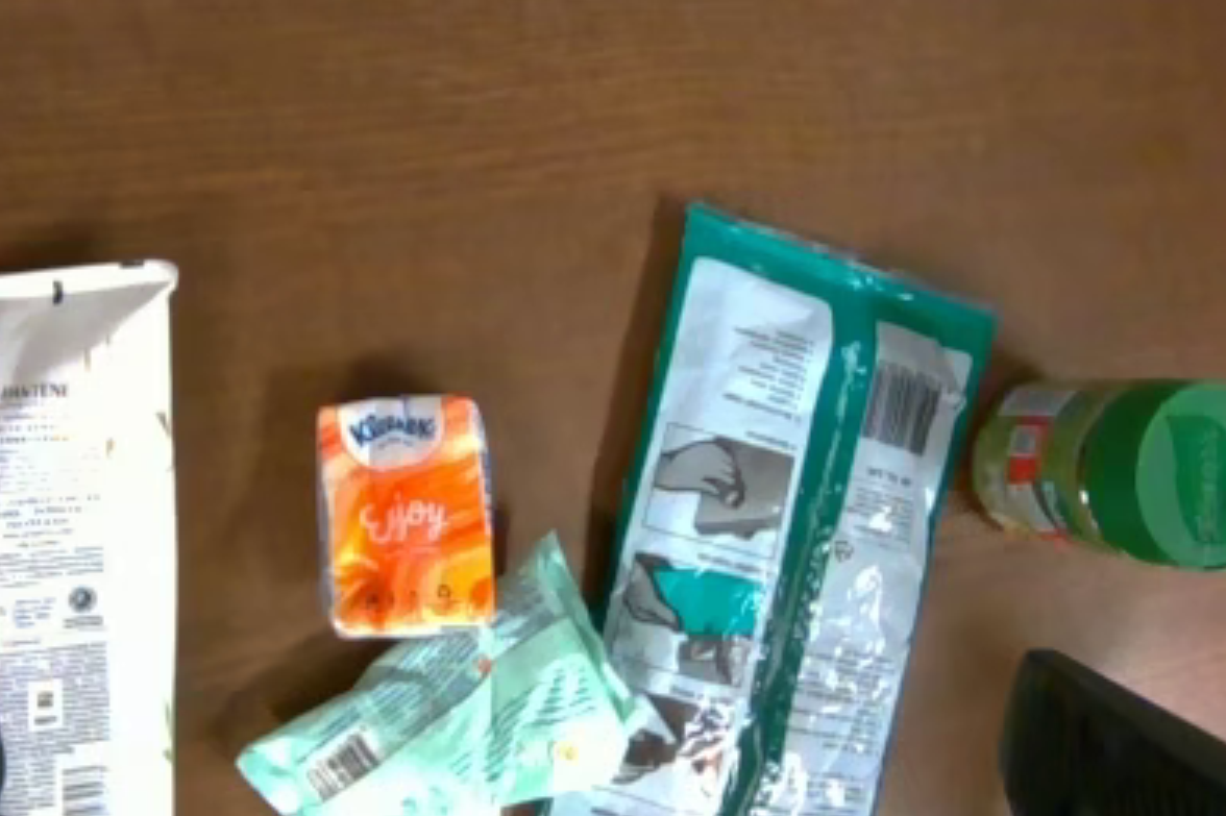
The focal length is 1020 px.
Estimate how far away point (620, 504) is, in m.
0.37
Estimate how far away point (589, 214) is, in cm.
38.3
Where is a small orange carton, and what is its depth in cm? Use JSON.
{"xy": [401, 451], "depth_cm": 33.4}
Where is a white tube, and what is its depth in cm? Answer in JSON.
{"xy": [60, 332], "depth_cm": 31.0}
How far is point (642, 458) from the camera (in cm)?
37.0
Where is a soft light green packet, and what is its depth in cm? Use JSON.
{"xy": [480, 726], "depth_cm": 33.0}
